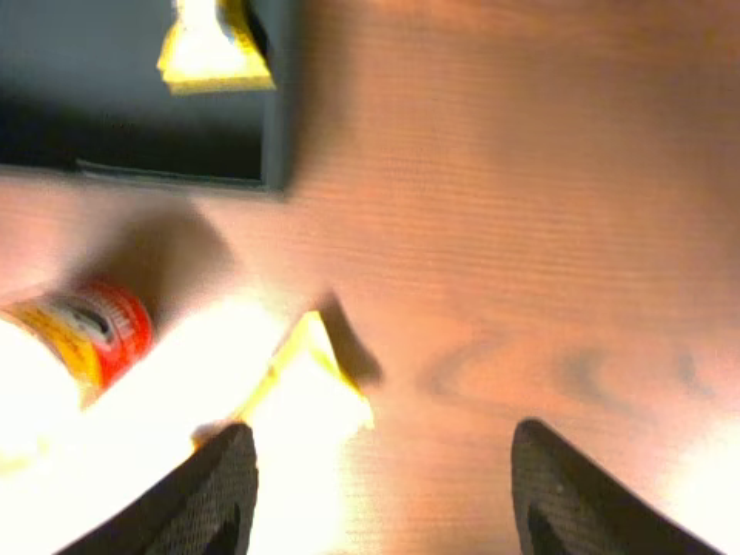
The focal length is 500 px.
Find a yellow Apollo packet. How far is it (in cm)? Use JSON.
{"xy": [213, 60], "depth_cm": 25.6}
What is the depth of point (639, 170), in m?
0.313
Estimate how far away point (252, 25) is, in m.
0.275
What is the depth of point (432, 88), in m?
0.294
